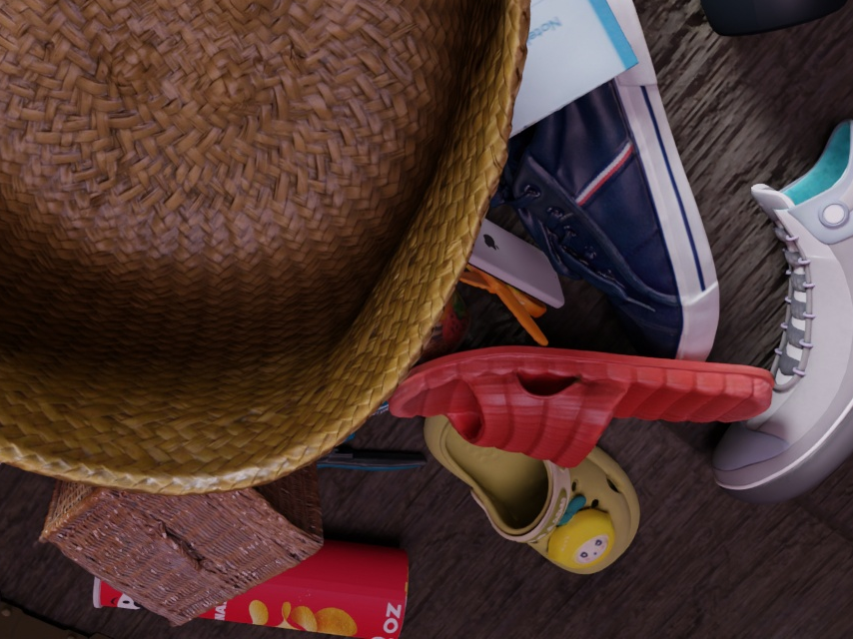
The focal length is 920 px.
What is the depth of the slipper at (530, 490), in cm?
65.7
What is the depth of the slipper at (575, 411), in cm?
58.5
